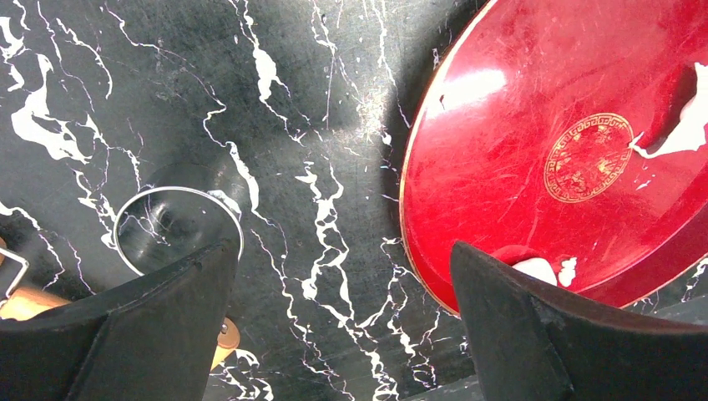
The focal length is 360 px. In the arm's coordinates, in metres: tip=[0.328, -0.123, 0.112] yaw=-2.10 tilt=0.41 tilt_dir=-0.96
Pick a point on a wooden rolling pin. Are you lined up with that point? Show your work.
Wooden rolling pin: pixel (30, 301)
Going straight down, the gripper lands at: (316, 160)
Gap right in the image ≈ -0.185 m
Gap up in the image ≈ -0.076 m
Image right, in the arm's axes = (cos(yaw), sin(yaw)) = (cos(-2.10), sin(-2.10)) = (-0.505, -0.863)
Image up, in the arm's axes = (-sin(yaw), cos(yaw)) = (0.863, -0.505)
Move = gap right * image right + gap up * image up = -0.185 * (-0.505, -0.863) + (-0.076) * (0.863, -0.505) = (0.028, 0.198) m
Goal = tip + move = (0.328, -0.123) + (0.028, 0.198) = (0.356, 0.075) m
Length of the move = sqrt(0.028^2 + 0.198^2) = 0.200 m
Lined up (within 0.02 m)? 0.200 >= 0.02, so no
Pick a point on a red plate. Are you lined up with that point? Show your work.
Red plate: pixel (566, 74)
Going straight down, the gripper lands at: (316, 160)
Gap right in the image ≈ 0.162 m
Gap up in the image ≈ 0.050 m
Image right, in the arm's axes = (cos(yaw), sin(yaw)) = (cos(-2.10), sin(-2.10)) = (-0.505, -0.863)
Image up, in the arm's axes = (-sin(yaw), cos(yaw)) = (0.863, -0.505)
Move = gap right * image right + gap up * image up = 0.162 * (-0.505, -0.863) + 0.050 * (0.863, -0.505) = (-0.039, -0.165) m
Goal = tip + move = (0.328, -0.123) + (-0.039, -0.165) = (0.289, -0.288) m
Length of the move = sqrt((-0.039)^2 + (-0.165)^2) = 0.170 m
Lined up (within 0.02 m)? 0.170 >= 0.02, so no
